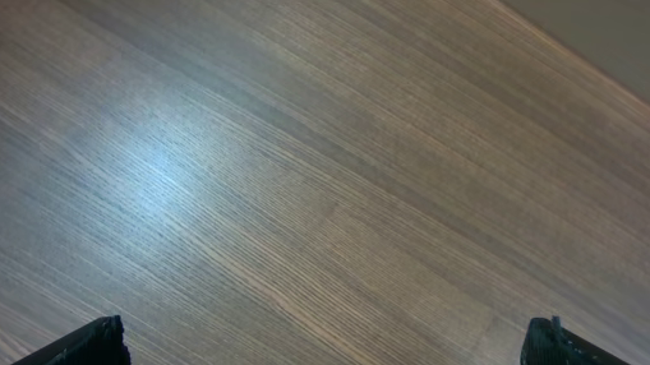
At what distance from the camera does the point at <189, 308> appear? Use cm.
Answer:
31.9
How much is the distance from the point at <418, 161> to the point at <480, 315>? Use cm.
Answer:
14.4
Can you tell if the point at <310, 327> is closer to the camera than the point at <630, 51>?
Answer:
yes
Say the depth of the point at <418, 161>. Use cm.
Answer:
37.8
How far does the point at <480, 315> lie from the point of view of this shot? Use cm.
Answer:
34.9
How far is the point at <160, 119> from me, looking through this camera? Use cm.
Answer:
35.5
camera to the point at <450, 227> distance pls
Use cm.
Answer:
36.6
